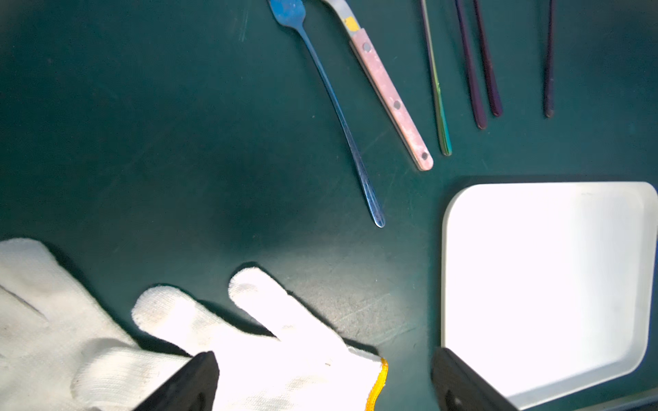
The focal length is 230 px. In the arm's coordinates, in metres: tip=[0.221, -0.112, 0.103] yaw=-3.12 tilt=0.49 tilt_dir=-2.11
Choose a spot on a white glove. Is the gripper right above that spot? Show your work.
White glove: pixel (295, 371)
Going straight down, the gripper lands at: (293, 278)
Offset right in the picture ≈ 0.000 m
Offset up in the picture ≈ -0.068 m
Picture right, in the arm's axes = (cos(yaw), sin(yaw)) = (cos(-3.12), sin(-3.12)) = (-1.000, -0.022)
Picture up, in the arm's axes = (-sin(yaw), cos(yaw)) = (0.022, -1.000)
Move = offset right × picture right + offset up × picture up = 0.000 × (-1.000, -0.022) + (-0.068) × (0.022, -1.000) = (-0.001, 0.068) m
Goal = tip + move = (0.221, -0.112) + (-0.001, 0.068) = (0.220, -0.044) m
Distance to move = √((-0.001)² + 0.068²) = 0.068 m
Lined up (within 0.02 m)? 0.068 ≥ 0.02, so no
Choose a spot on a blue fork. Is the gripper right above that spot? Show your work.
Blue fork: pixel (284, 13)
Going straight down, the gripper lands at: (293, 278)
Offset right in the picture ≈ -0.004 m
Offset up in the picture ≈ 0.185 m
Picture right, in the arm's axes = (cos(yaw), sin(yaw)) = (cos(-3.12), sin(-3.12)) = (-1.000, -0.022)
Picture up, in the arm's axes = (-sin(yaw), cos(yaw)) = (0.022, -1.000)
Move = offset right × picture right + offset up × picture up = -0.004 × (-1.000, -0.022) + 0.185 × (0.022, -1.000) = (0.008, -0.185) m
Goal = tip + move = (0.221, -0.112) + (0.008, -0.185) = (0.229, -0.297) m
Distance to move = √(0.008² + (-0.185)²) = 0.185 m
Lined up (within 0.02 m)? 0.185 ≥ 0.02, so no
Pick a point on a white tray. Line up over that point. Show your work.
White tray: pixel (549, 249)
Going straight down, the gripper lands at: (293, 278)
Offset right in the picture ≈ 0.281 m
Offset up in the picture ≈ 0.008 m
Picture right, in the arm's axes = (cos(yaw), sin(yaw)) = (cos(-3.12), sin(-3.12)) = (-1.000, -0.022)
Picture up, in the arm's axes = (-sin(yaw), cos(yaw)) = (0.022, -1.000)
Move = offset right × picture right + offset up × picture up = 0.281 × (-1.000, -0.022) + 0.008 × (0.022, -1.000) = (-0.281, -0.014) m
Goal = tip + move = (0.221, -0.112) + (-0.281, -0.014) = (-0.060, -0.126) m
Distance to move = √((-0.281)² + (-0.014)²) = 0.281 m
Already lined up (within 0.02 m)? 0.281 ≥ 0.02, so no
